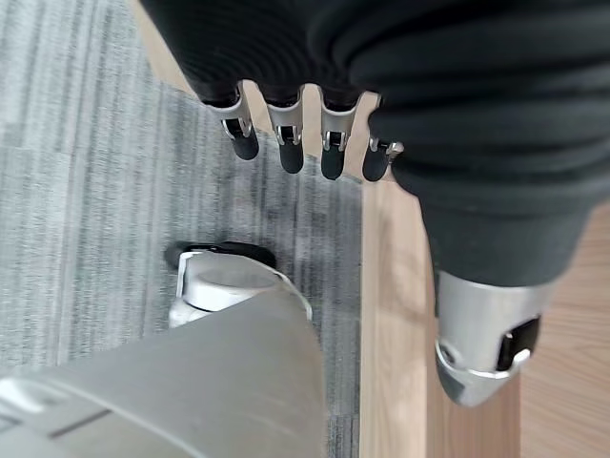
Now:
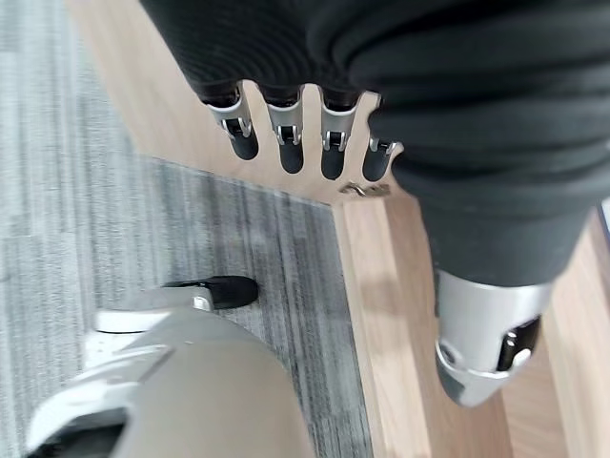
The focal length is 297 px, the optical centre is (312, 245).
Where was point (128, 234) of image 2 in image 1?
[128, 168]
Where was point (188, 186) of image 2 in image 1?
[205, 129]
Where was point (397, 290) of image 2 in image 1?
[421, 292]
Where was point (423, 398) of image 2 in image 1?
[428, 421]
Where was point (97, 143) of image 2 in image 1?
[115, 62]
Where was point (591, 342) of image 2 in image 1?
out of view
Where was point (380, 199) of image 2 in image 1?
hidden
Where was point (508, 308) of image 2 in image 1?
on the gripper
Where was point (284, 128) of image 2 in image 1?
on the gripper
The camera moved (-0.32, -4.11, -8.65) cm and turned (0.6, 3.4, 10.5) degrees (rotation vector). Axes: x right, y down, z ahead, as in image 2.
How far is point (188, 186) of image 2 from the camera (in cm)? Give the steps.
Match in image 1: (205, 129)
Lens distortion: small
Corrected for the turn = (205, 129) rotated by (-0.6, -3.4, -10.5) degrees = (165, 153)
Disparity in y = 153 - 186 = -33 px
Pixels from centre = 153 - 245 = -92 px
Depth = (focal length · move down - pixels from centre · move ahead) / disparity = (297 · (-4.11) - (-92) · (-8.65)) / (-33) = (-1220.67 - 795.8) / (-33) = -2016.47 / (-33) = 61.1 cm
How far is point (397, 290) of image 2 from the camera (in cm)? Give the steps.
Match in image 1: (421, 292)
Lens distortion: small
Corrected for the turn = (421, 292) rotated by (-0.6, -3.4, -10.5) degrees = (408, 276)
Disparity in y = 276 - 290 = -14 px
Pixels from centre = 276 - 245 = 31 px
Depth = (focal length · move down - pixels from centre · move ahead) / disparity = (297 · (-4.11) - 31 · (-8.65)) / (-14) = (-1220.67 - (-268.15)) / (-14) = -952.52 / (-14) = 68.0 cm
